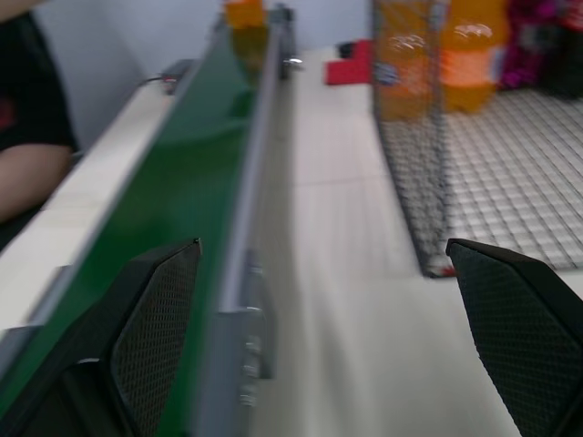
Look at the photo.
Please report the distance between the lens and the spot at <566, 248>. Give it in mm.
Approx. 240 mm
Tell me the distance from the viewpoint to the spot at <344, 86>. Give it in mm.
Approx. 477 mm
Okay, the spot at <15, 157> versus the spot at <289, 258>: which one's closer to the camera?
The spot at <289, 258>
Guess how far the spot at <26, 364> is from the lens. Give it in mm.
Approx. 152 mm
distance from camera to the spot at <337, 341>? Give it in mm.
Approx. 211 mm
How far into the scene is the spot at <324, 77>, counting from the camera? Give it in mm.
Approx. 508 mm
